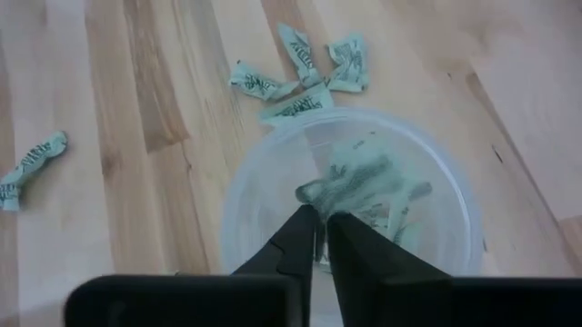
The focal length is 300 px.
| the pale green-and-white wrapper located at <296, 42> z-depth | 233 millimeters |
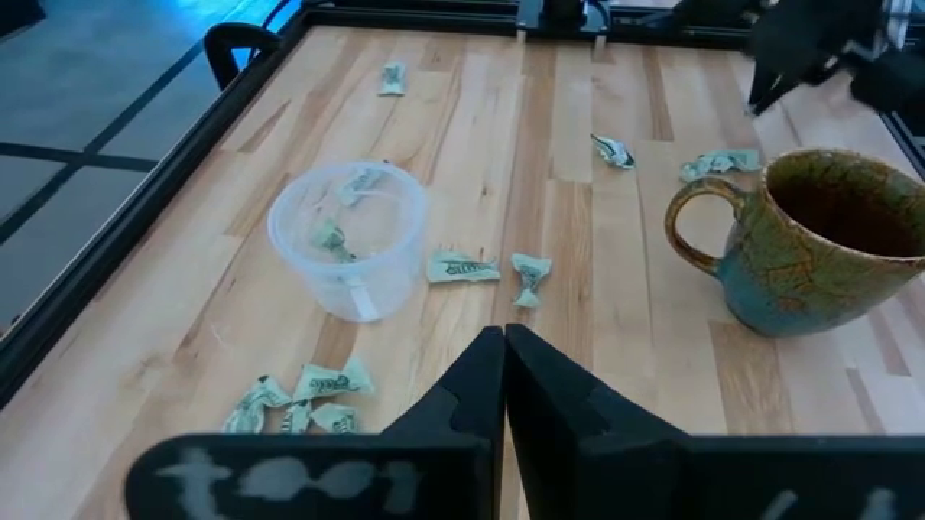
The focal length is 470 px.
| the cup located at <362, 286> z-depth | 312 millimeters |
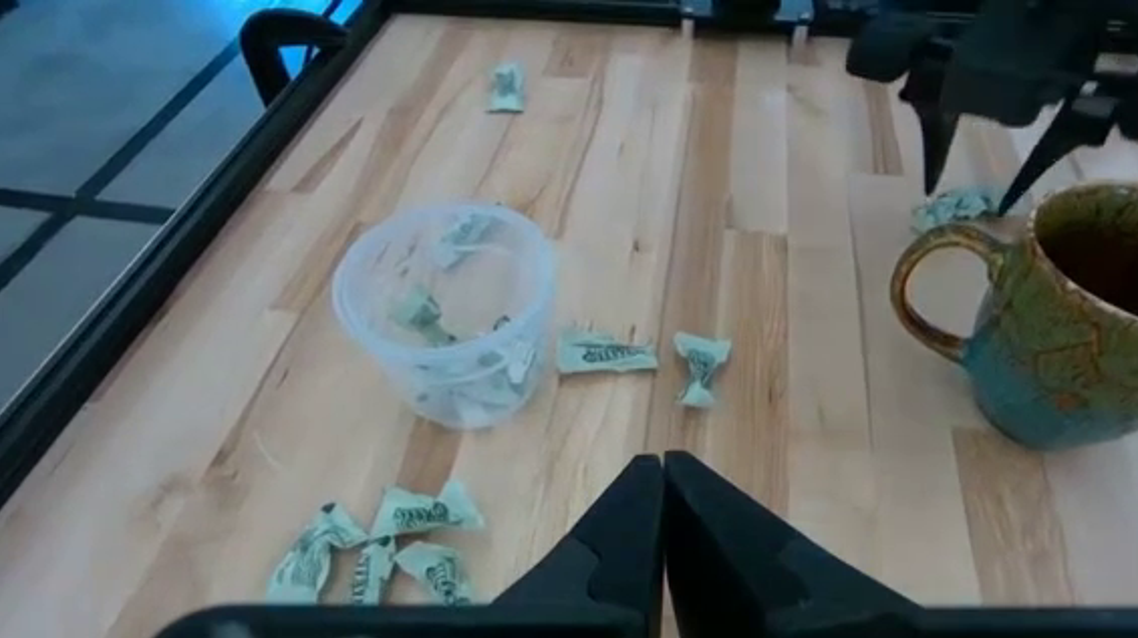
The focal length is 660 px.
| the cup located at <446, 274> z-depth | 368 millimeters |
